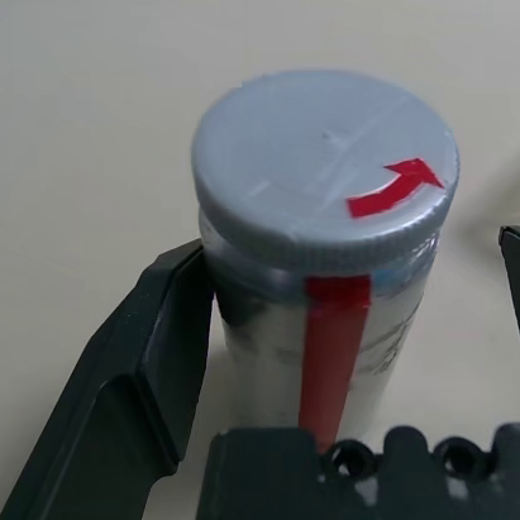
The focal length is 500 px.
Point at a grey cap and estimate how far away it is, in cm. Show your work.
Location: (292, 149)
Edges: (194, 172), (458, 172)
Span in pixels = 458 - 194 = 264 px
Physical span ≈ 4.5 cm
Depth = focal length * physical span / span in pixels = 500 * 4.5 / 264 = 8.5 cm
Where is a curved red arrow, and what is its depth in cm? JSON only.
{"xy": [414, 171], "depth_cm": 8.2}
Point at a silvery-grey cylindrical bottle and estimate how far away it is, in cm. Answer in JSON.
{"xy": [327, 168], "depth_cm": 8.2}
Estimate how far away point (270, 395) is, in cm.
12.1
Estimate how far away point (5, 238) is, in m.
0.213
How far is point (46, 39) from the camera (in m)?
0.317
